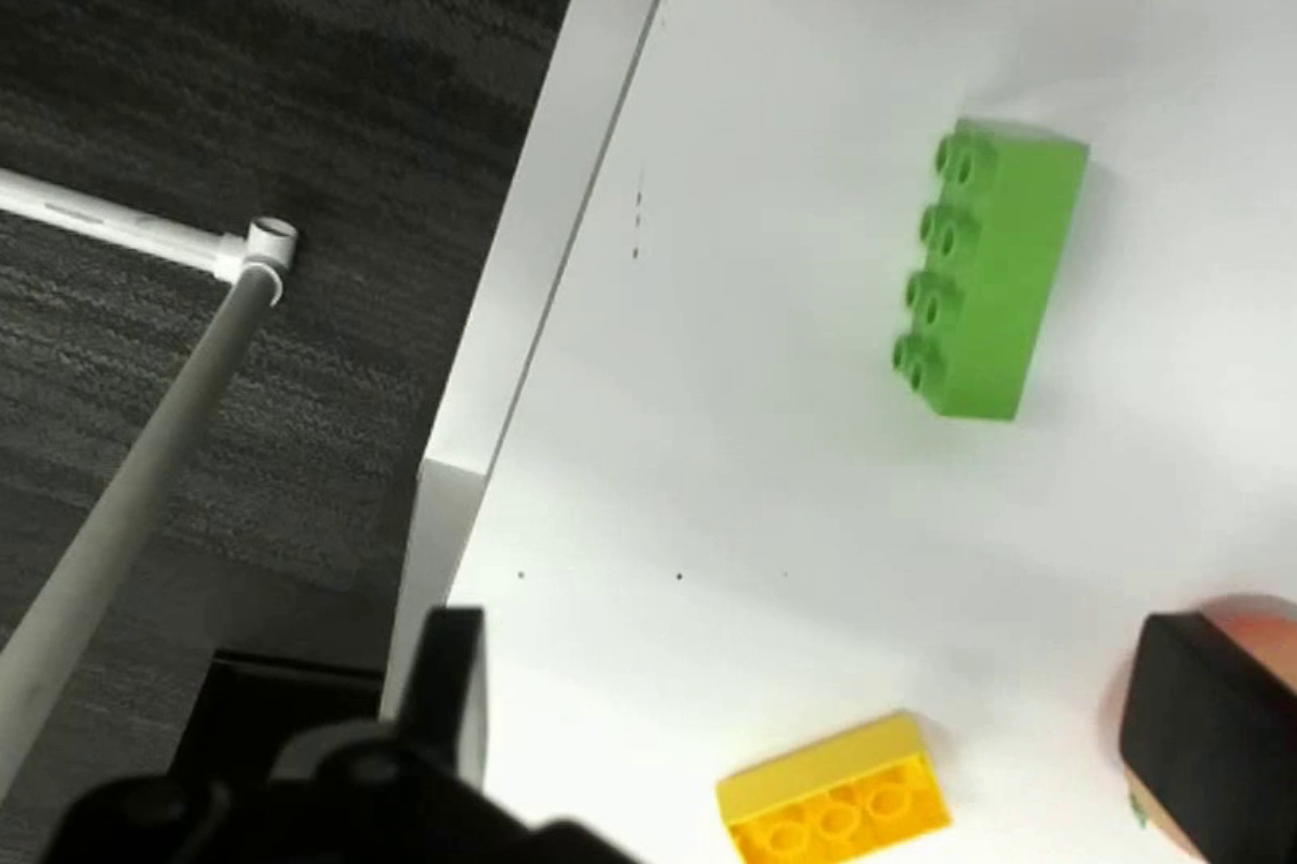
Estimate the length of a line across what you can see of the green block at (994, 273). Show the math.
Physical size ~ 3.0 cm
Edge pixels: (924, 256), (1051, 288)
Apparent size = sqrt((1051 - 924)**2 + (288 - 256)**2) = 131 px
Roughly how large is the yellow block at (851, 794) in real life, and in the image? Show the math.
Physical size ~ 6.4 cm
Edge pixels: (732, 837), (933, 765)
Apparent size = sqrt((933 - 732)**2 + (837 - 765)**2) = 214 px
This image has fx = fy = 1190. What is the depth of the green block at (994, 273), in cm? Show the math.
Distance from the camera = focal length * physical size / apparent size = 1190 * 3.0 / 131 = 27.3 cm
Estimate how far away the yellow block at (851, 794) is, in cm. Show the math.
Distance from the camera = focal length * physical size / apparent size = 1190 * 6.4 / 214 = 35.6 cm
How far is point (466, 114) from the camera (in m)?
0.979
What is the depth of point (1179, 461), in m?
0.329
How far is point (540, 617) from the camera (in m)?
0.345
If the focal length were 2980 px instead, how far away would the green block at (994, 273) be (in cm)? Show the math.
Distance from the camera = focal length * physical size / apparent size = 2980 * 3.0 / 131 = 68.2 cm
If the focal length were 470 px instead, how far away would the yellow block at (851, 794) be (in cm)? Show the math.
Distance from the camera = focal length * physical size / apparent size = 470 * 6.4 / 214 = 14.1 cm
